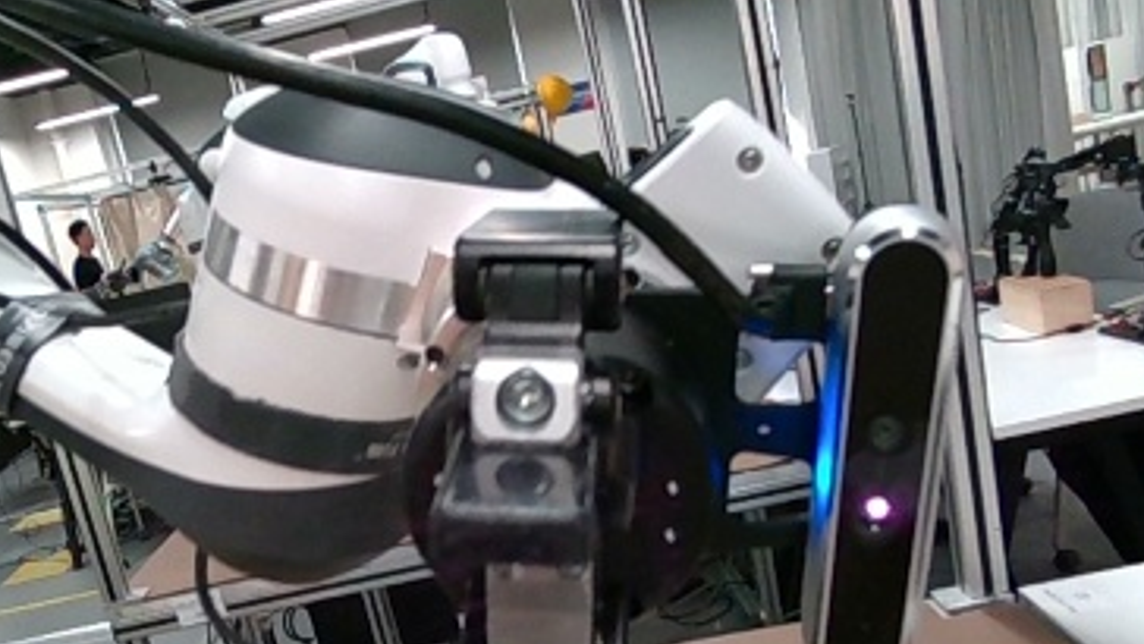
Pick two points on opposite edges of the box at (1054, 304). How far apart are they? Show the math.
Actual size: about 19.3 cm
Opposite edges: (1001, 304), (1092, 304)
Size in pixels = 1092 - 1001 = 91 px
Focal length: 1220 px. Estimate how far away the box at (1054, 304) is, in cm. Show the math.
Distance = focal length * actual size / size in pixels = 1220 * 19.3 / 91 = 258.7 cm
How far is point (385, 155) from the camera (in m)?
0.306
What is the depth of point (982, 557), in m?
1.224
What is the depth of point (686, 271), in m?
0.264
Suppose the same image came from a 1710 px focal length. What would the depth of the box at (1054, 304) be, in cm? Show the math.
Distance = focal length * actual size / size in pixels = 1710 * 19.3 / 91 = 362.7 cm
